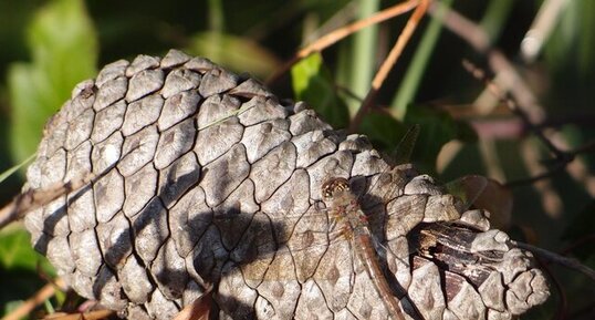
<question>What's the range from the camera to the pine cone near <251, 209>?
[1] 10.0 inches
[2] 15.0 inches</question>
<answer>[1] 10.0 inches</answer>
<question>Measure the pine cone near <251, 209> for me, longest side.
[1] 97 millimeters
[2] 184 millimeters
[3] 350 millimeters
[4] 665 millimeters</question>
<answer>[1] 97 millimeters</answer>
